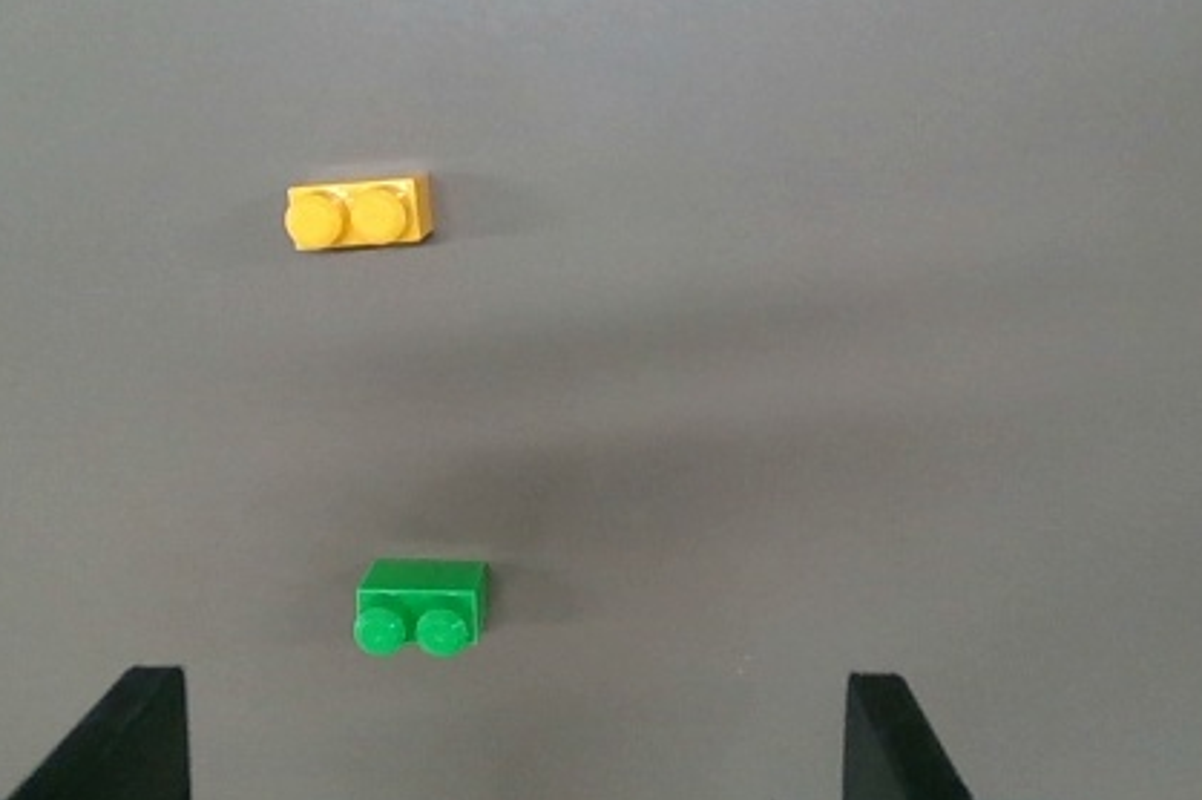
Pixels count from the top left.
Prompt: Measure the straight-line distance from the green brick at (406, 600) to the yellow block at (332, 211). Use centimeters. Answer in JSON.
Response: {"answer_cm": 20.6}

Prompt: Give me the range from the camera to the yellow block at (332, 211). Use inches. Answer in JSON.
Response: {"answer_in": 21.0}

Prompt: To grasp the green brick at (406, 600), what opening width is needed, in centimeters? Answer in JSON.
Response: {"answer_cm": 6.5}

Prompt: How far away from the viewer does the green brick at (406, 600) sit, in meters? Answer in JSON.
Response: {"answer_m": 0.578}

